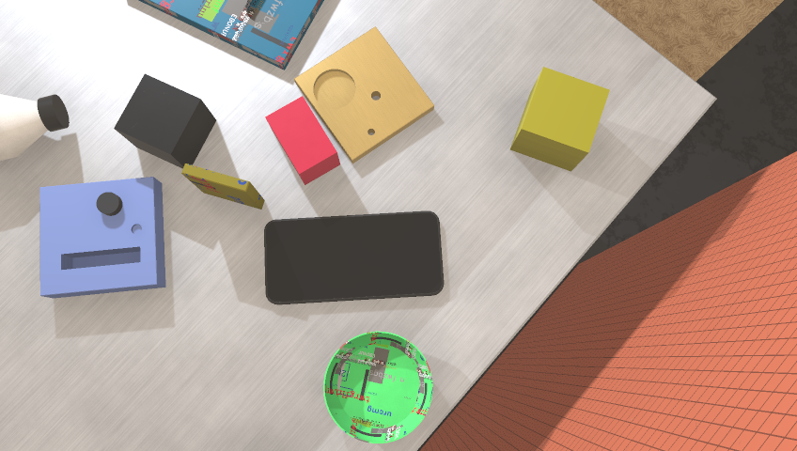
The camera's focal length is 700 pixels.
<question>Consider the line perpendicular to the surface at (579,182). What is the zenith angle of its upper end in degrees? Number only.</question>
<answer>0</answer>
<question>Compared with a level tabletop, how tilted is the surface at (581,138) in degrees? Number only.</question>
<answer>0</answer>
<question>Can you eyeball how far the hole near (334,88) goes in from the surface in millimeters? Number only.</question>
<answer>5</answer>
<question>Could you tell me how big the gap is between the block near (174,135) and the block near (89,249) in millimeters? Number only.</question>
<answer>20</answer>
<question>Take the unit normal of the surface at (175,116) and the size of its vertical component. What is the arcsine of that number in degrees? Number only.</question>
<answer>90</answer>
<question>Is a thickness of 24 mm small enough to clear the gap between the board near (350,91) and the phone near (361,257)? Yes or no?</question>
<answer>yes</answer>
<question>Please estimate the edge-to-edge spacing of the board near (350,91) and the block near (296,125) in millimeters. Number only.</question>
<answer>6</answer>
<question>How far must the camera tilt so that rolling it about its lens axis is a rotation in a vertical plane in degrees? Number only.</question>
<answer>79</answer>
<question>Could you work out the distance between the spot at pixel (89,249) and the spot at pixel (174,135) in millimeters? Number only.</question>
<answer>121</answer>
